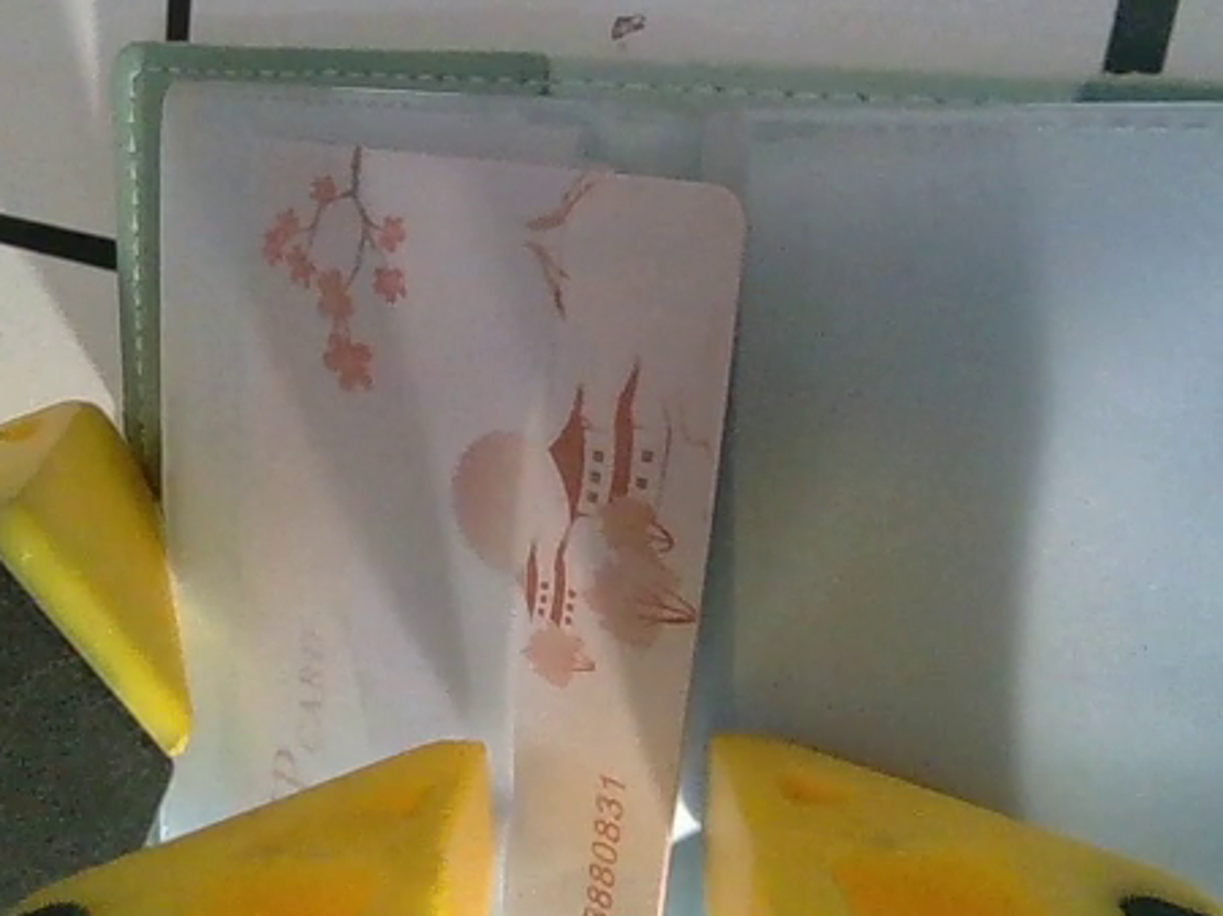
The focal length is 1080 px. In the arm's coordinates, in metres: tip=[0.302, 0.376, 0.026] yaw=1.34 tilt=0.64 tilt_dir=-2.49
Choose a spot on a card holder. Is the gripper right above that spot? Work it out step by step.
Card holder: at (1061, 498)
Spot straight below the gripper: (610, 780)
Error right in the image: about 0.036 m
Error up in the image: about 0.028 m
Image right, in the arm's axes = (cos(yaw), sin(yaw)) = (cos(1.34), sin(1.34)) = (0.229, 0.973)
Image up, in the arm's axes = (-sin(yaw), cos(yaw)) = (-0.973, 0.229)
Move = error right * image right + error up * image up = 0.036 * (0.229, 0.973) + 0.028 * (-0.973, 0.229) = (-0.019, 0.041) m
Goal = tip + move = (0.302, 0.376) + (-0.019, 0.041) = (0.283, 0.417) m
Distance to move = sqrt((-0.019)^2 + 0.041^2) = 0.045 m
Lined up (within 0.02 m)? 0.045 >= 0.02, so no
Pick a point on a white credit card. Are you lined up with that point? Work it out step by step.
White credit card: at (612, 553)
Spot straight below the gripper: (610, 780)
Error right in the image: about 0.001 m
Error up in the image: about 0.021 m
Image right, in the arm's axes = (cos(yaw), sin(yaw)) = (cos(1.34), sin(1.34)) = (0.229, 0.973)
Image up, in the arm's axes = (-sin(yaw), cos(yaw)) = (-0.973, 0.229)
Move = error right * image right + error up * image up = 0.001 * (0.229, 0.973) + 0.021 * (-0.973, 0.229) = (-0.020, 0.006) m
Goal = tip + move = (0.302, 0.376) + (-0.020, 0.006) = (0.282, 0.382) m
Distance to move = sqrt((-0.020)^2 + 0.006^2) = 0.021 m
Lined up (within 0.02 m)? 0.021 >= 0.02, so no
